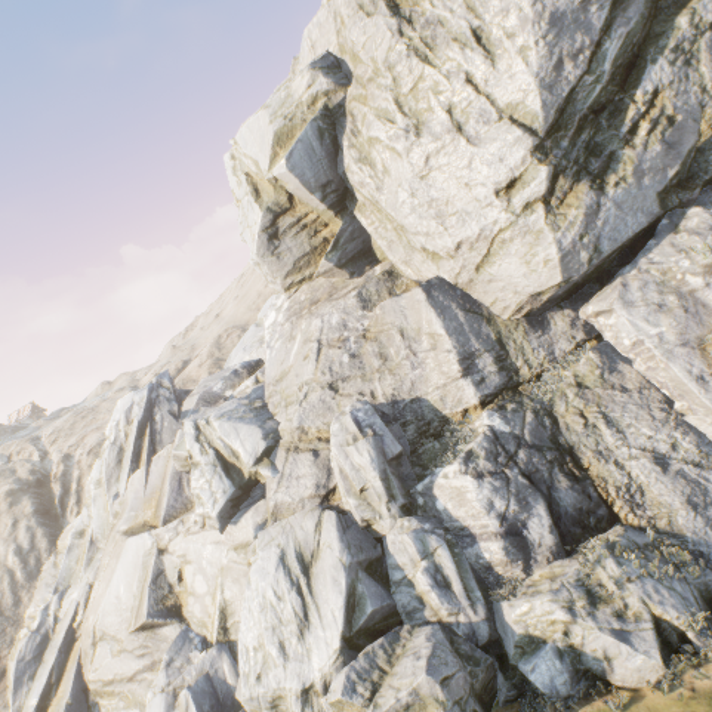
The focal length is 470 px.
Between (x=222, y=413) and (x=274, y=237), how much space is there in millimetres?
8831

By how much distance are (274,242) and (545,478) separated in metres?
15.8

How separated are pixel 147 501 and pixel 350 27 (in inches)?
862

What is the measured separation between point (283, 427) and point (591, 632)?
477 inches

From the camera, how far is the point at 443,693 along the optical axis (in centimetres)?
973

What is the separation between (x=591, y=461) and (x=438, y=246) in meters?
8.72

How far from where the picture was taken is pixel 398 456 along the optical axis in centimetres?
1541

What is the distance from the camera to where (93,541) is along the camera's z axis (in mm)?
23386

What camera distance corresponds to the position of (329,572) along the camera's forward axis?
541 inches

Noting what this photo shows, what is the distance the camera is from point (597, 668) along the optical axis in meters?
10.3

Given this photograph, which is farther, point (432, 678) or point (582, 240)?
point (582, 240)

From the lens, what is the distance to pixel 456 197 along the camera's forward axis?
16842 mm

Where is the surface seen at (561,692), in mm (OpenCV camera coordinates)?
(4484, 7411, 10226)

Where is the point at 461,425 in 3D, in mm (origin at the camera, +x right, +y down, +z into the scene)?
(3337, 2336, 15642)

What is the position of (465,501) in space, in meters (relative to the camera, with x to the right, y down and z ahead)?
(3.18, 4.35, 14.04)

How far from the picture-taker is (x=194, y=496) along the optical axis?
19820 mm

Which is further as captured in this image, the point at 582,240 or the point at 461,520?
the point at 582,240

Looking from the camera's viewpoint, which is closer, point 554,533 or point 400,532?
point 554,533

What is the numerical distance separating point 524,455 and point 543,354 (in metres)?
3.56

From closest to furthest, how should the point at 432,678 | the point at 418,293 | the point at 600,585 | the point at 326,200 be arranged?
the point at 432,678, the point at 600,585, the point at 418,293, the point at 326,200

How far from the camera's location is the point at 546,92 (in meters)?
14.7

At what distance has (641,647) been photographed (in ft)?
33.0

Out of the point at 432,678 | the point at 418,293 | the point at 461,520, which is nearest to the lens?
the point at 432,678
